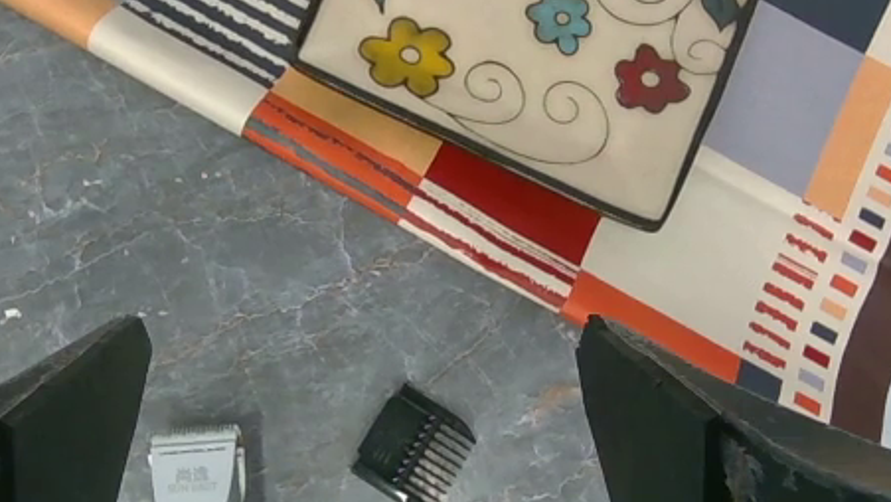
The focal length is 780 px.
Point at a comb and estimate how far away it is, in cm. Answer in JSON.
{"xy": [417, 443], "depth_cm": 37.3}
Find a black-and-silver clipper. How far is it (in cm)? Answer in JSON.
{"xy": [198, 463], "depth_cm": 34.8}
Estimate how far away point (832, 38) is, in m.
0.43
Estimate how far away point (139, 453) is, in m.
0.38
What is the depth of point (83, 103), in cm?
40.8
